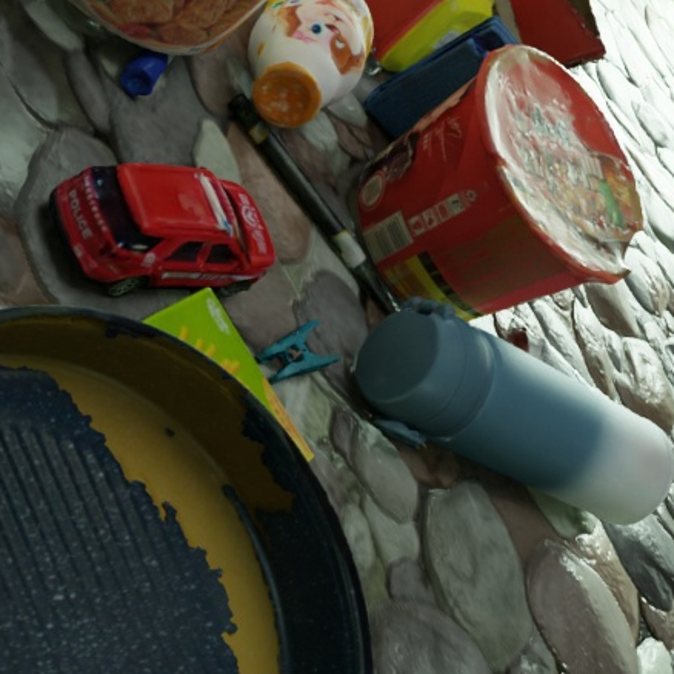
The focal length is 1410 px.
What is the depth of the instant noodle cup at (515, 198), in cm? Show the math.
Edge pixels: (396, 296), (599, 107)
Physical size: about 15.2 cm
Apparent size = sqrt((599 - 396)^2 + (296 - 107)^2) = 277 px
Depth = focal length * physical size / apparent size = 1410 * 15.2 / 277 = 77.4 cm
